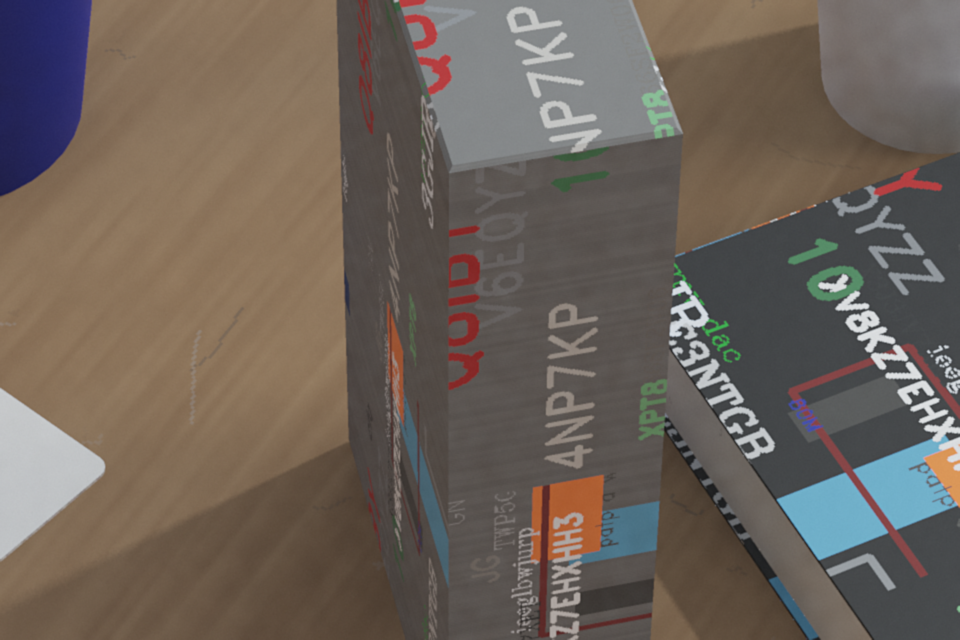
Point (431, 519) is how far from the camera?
28.0 inches

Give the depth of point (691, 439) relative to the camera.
31.7 inches

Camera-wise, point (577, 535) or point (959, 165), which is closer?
point (577, 535)

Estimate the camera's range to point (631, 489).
27.5 inches

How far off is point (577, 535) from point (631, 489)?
0.6 inches

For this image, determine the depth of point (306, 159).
34.0 inches

